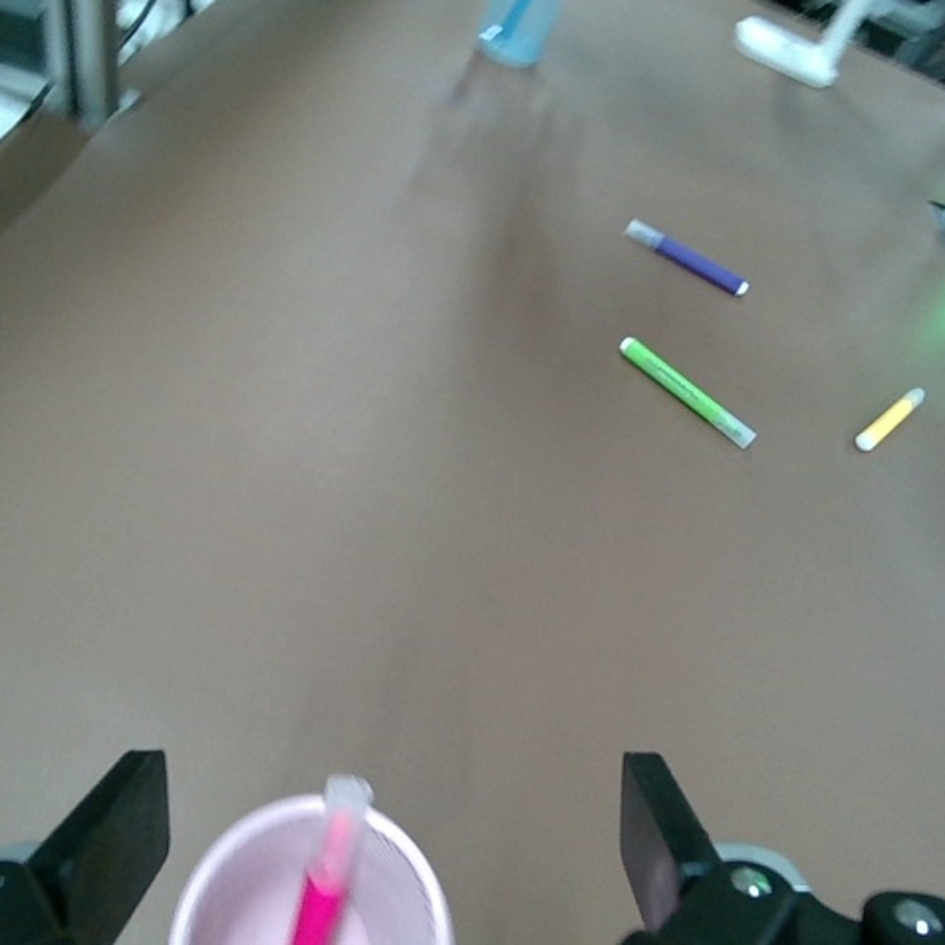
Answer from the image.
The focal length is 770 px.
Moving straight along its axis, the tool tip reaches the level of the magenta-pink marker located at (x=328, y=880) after 101 millimetres.
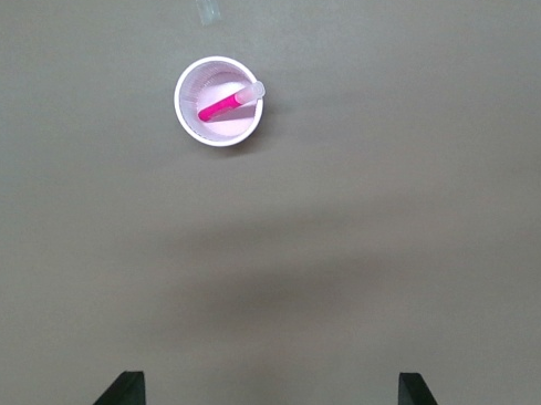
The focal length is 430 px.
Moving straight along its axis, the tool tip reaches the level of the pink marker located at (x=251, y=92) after 286 millimetres.
